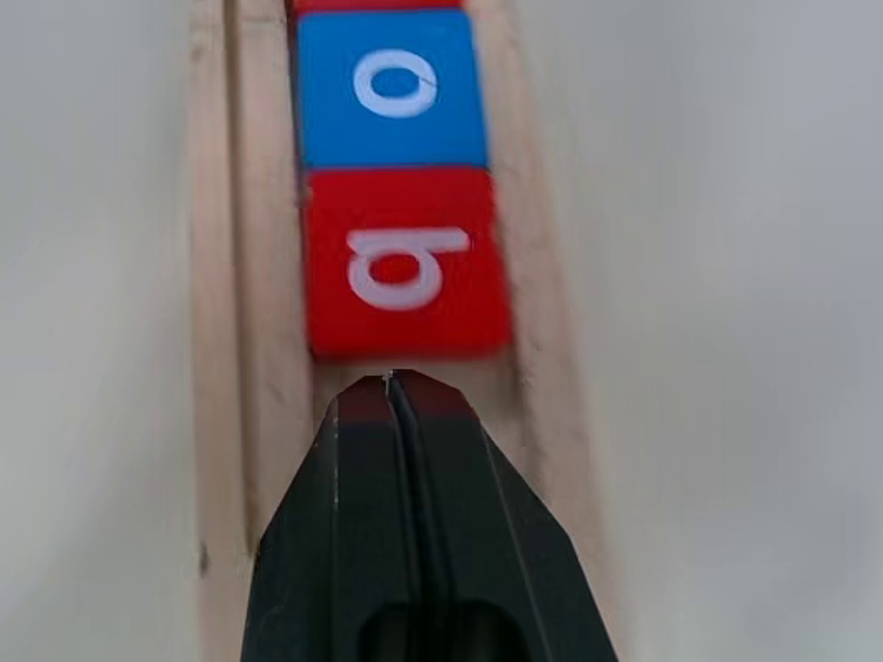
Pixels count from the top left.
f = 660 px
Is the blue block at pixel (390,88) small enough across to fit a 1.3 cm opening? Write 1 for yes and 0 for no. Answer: 0
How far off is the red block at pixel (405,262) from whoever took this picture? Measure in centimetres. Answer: Maybe 10.1 cm.
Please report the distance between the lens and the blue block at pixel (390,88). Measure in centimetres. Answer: 10.9 cm.
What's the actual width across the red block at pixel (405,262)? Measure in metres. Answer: Somewhere near 0.030 m.
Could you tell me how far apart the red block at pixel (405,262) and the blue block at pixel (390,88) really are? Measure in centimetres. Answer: Around 3.1 cm.
